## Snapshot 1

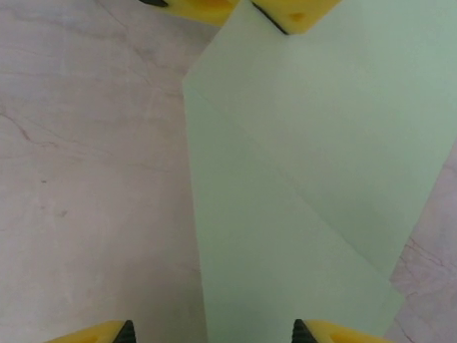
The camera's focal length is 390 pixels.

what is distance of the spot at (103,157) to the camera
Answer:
About 12.6 centimeters.
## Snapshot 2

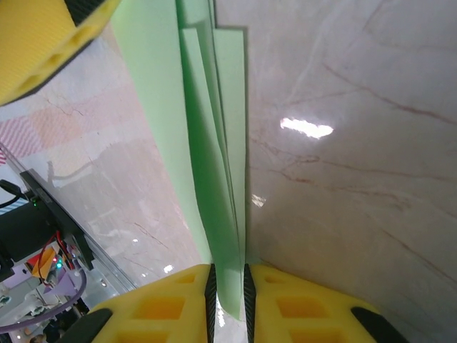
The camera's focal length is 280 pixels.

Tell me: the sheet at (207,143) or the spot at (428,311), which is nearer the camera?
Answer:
The spot at (428,311).
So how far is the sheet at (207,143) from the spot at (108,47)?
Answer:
About 5.3 centimeters.
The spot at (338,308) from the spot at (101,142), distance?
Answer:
About 12.9 centimeters.
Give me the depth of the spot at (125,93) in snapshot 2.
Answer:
About 10.3 centimeters.
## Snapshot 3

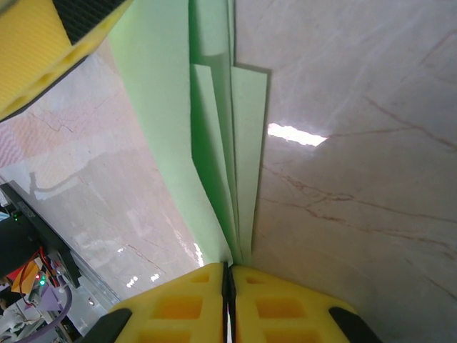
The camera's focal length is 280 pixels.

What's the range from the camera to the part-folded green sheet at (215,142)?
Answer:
About 6.9 centimeters.
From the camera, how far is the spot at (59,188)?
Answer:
About 20.2 centimeters.
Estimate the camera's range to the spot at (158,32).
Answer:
About 6.5 centimeters.
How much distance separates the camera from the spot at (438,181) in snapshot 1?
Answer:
About 15.2 centimeters.
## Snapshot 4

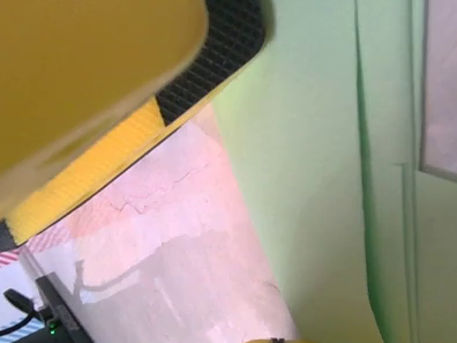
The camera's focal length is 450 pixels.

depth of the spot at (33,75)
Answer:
About 2.9 centimeters.
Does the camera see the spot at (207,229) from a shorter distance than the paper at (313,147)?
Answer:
No.
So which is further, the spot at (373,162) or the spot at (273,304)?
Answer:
The spot at (273,304).
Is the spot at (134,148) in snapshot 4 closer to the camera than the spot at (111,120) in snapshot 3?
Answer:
Yes.
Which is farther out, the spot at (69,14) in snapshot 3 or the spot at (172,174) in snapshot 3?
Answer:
The spot at (172,174) in snapshot 3.
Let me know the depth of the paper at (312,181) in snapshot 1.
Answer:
About 13.6 centimeters.
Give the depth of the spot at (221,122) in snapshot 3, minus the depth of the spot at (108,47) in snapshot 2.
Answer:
-3.1 centimeters.
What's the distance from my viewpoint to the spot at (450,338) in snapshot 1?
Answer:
About 14.1 centimeters.
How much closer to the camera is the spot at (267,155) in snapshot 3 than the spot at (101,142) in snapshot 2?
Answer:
8.2 centimeters.
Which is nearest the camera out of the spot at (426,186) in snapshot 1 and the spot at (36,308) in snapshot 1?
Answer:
The spot at (36,308) in snapshot 1.
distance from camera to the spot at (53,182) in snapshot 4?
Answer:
About 8.2 centimeters.
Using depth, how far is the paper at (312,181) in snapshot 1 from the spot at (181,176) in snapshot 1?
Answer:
About 4.5 centimeters.
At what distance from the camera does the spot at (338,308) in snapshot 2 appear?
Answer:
About 6.1 centimeters.
